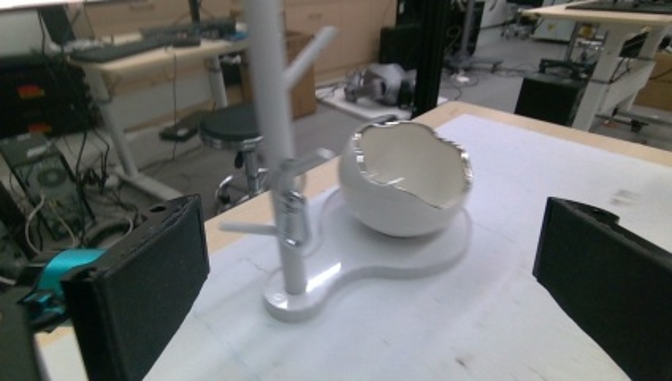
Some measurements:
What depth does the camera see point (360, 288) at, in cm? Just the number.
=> 32.3
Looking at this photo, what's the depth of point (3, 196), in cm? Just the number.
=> 110.2
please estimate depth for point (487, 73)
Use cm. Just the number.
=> 314.2
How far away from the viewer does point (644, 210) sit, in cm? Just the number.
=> 41.7
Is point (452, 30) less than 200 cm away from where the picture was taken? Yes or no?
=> no
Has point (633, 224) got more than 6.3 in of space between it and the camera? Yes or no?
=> yes
